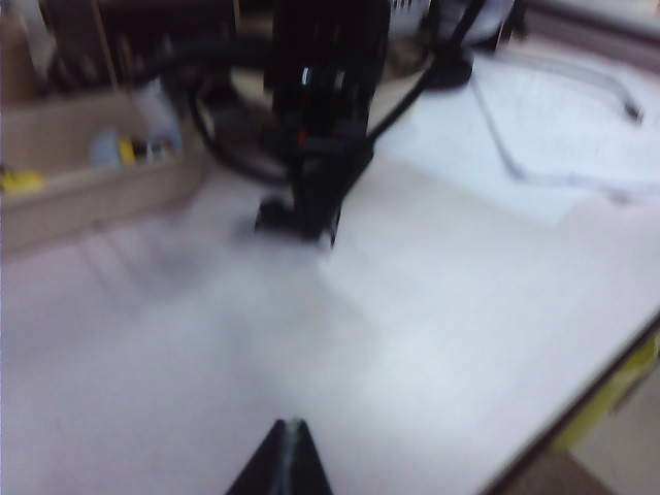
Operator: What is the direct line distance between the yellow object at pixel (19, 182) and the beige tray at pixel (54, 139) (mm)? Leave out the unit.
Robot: 44
